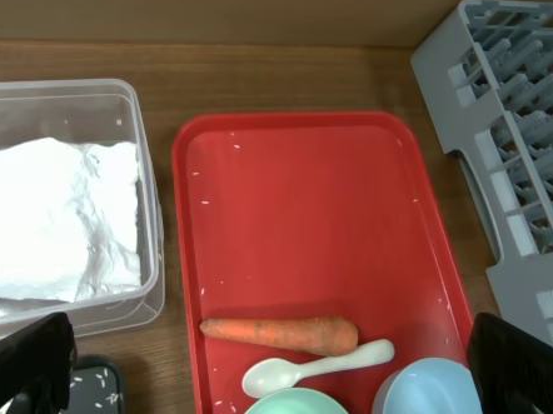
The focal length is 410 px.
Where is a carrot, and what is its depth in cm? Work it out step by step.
Position in the image: (322, 337)
Edge pixels: (210, 336), (357, 336)
Size in pixels = 357 − 210 = 147 px
True size ≈ 13.5 cm
Distance from the camera = focal length × true size ÷ size in pixels = 410 × 13.5 ÷ 147 = 37.7 cm
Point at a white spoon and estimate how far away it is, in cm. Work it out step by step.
Position in the image: (275, 374)
Edge pixels: (242, 384), (390, 343)
Size in pixels = √((390 − 242)² + (384 − 343)²) = 154 px
True size ≈ 15.3 cm
Distance from the camera = focal length × true size ÷ size in pixels = 410 × 15.3 ÷ 154 = 40.7 cm
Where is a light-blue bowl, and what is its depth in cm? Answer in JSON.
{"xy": [431, 388], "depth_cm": 39.9}
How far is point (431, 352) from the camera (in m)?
0.425
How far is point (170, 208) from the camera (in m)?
0.417
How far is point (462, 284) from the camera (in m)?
0.448
